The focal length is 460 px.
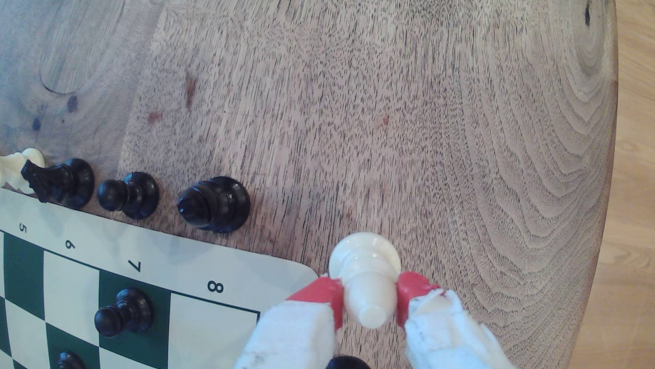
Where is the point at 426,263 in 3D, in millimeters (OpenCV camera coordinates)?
(37, 29, 165)

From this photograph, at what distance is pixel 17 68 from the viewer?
0.18 metres

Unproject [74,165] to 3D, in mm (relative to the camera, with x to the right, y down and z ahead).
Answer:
(-110, -9, 167)

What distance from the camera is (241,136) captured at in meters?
0.17

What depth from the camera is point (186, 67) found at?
0.18m

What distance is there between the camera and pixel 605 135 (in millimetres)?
164

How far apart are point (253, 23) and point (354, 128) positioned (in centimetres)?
6.2

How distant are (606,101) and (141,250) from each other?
209 mm

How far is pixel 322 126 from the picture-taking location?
171 millimetres

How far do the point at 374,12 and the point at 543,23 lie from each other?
0.249 feet

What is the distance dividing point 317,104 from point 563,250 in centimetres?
11.5

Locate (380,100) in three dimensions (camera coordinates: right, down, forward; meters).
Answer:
(0.020, -0.032, 0.171)

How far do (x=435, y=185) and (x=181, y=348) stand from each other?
4.74 inches

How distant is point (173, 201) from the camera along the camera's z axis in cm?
17.1

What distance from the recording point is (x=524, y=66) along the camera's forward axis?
0.553 ft

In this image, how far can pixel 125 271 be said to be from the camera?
169mm

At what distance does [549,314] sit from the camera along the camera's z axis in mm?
160

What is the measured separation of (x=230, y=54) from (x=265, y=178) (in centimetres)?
5.3
